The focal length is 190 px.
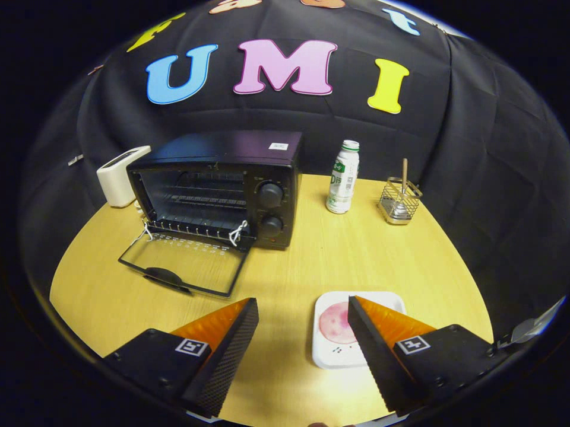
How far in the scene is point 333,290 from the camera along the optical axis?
0.29 metres

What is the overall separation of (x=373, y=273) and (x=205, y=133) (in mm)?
515

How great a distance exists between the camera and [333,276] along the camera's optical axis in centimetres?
31.5

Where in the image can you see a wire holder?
(400, 201)

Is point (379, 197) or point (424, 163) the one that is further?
point (424, 163)

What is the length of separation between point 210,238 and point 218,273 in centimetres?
9.8

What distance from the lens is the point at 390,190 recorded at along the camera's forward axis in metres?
0.46

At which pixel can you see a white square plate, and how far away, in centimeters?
[330,349], 19.9 centimeters

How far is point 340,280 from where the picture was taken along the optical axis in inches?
12.04

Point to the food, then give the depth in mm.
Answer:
(336, 324), 232 mm

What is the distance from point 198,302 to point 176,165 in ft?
0.84

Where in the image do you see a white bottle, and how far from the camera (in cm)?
(343, 178), 41.8 cm

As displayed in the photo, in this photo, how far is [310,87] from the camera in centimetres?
54.4

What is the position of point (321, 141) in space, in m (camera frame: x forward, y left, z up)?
(0.688, -0.133, 0.318)

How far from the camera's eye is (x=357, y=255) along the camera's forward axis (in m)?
0.35

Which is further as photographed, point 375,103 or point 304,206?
point 375,103

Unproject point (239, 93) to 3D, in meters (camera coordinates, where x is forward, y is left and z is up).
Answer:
(0.552, 0.174, 0.485)

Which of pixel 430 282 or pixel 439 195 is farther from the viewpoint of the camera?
pixel 439 195

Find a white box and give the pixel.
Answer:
[121,175]

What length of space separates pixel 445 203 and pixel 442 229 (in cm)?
47.3

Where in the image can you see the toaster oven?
[217,190]

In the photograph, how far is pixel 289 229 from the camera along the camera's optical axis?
32.9 cm

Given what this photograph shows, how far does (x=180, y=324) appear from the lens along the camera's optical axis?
22.8 centimetres
